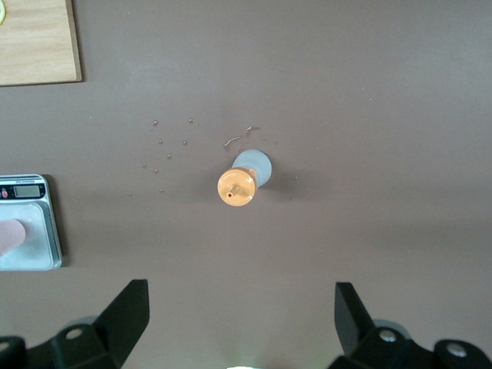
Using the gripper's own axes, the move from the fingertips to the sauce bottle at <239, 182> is 23 mm to the left, 15 mm up and 279 mm forward.
